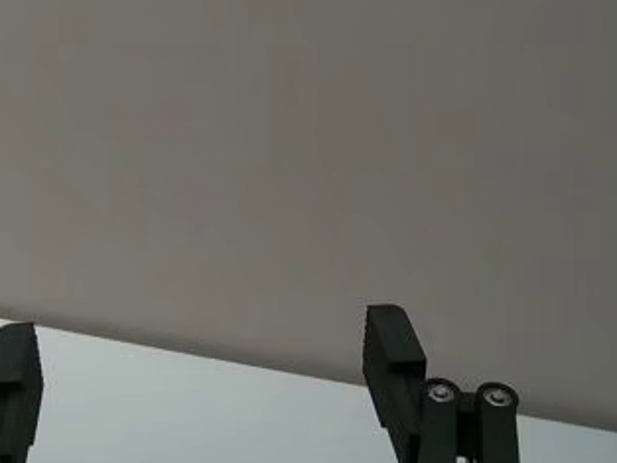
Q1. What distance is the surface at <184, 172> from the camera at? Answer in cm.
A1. 41.1 centimetres

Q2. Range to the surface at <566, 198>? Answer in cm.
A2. 40.5 centimetres

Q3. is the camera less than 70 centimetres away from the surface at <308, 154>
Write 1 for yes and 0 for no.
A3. 1

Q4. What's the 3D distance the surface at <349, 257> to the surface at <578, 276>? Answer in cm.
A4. 11.6 centimetres

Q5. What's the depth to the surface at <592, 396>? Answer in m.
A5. 0.469 metres

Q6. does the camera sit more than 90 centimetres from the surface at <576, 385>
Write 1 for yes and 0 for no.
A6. 0

